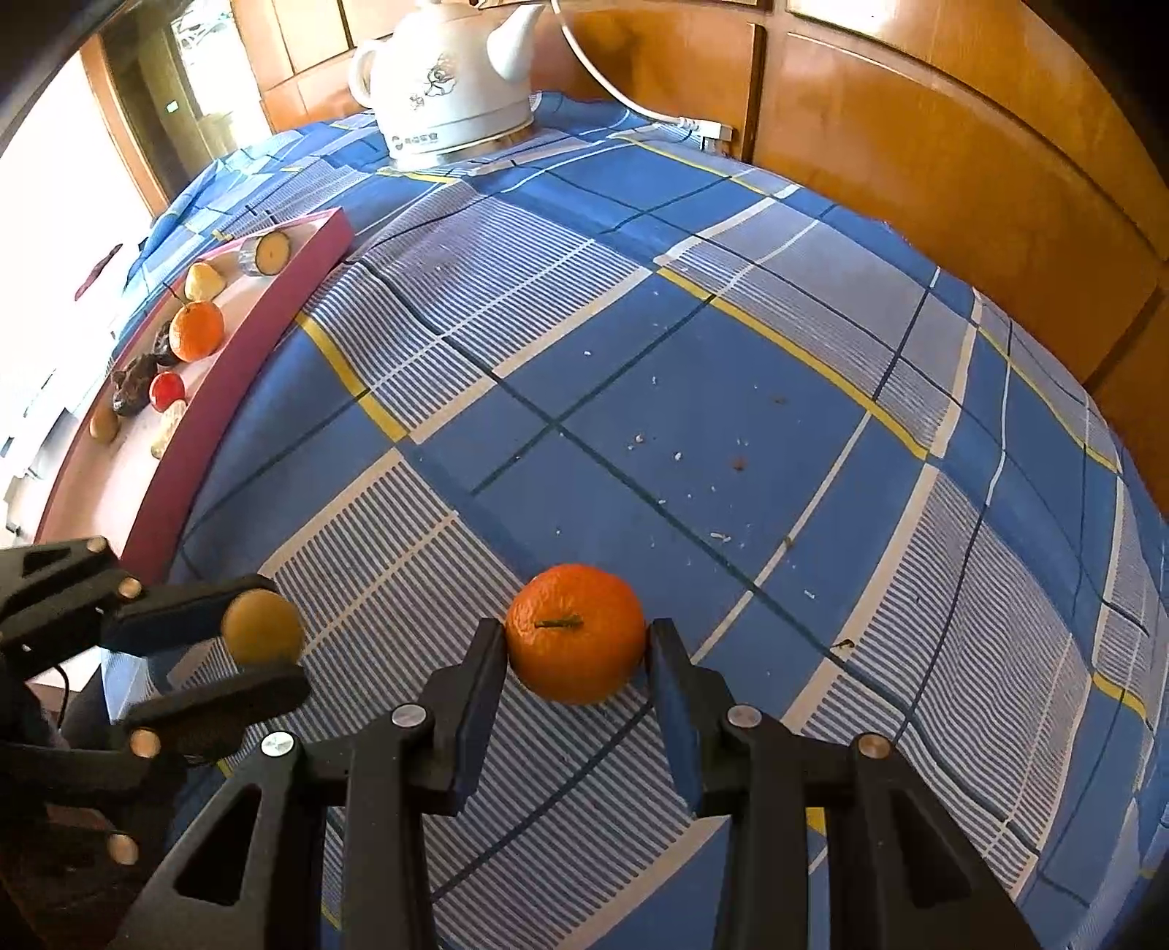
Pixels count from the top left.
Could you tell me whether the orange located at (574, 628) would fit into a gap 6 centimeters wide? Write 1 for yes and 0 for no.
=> 1
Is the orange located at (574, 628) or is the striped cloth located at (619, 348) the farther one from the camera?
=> the striped cloth
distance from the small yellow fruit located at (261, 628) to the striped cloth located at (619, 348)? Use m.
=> 0.174 meters
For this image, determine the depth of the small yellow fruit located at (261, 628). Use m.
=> 0.091 meters
